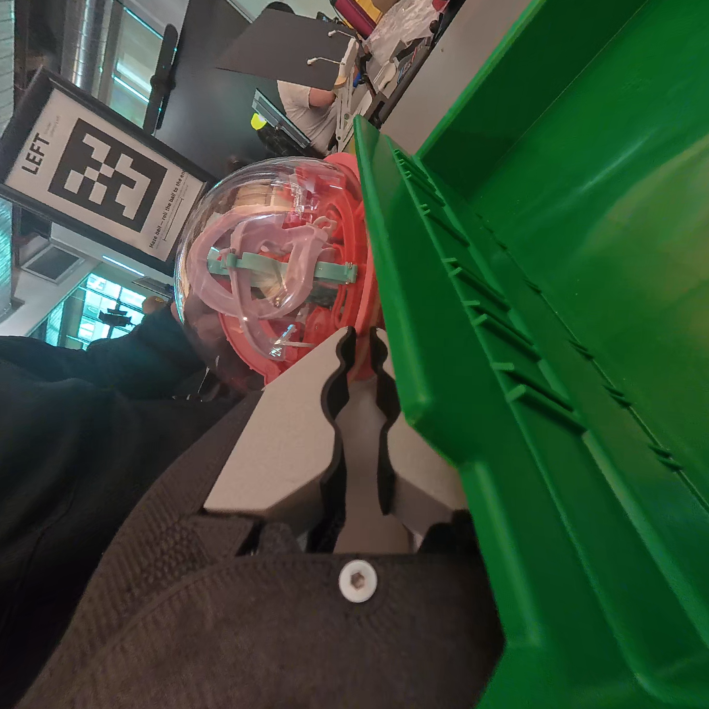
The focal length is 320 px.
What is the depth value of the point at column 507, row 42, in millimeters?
approximately 195 mm

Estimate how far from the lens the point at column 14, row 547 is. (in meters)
approximately 0.210 m

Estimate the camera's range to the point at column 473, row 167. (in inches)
approximately 9.3 in

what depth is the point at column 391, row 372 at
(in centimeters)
approximately 10.1 cm

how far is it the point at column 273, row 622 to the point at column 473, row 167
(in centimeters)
approximately 27.8 cm

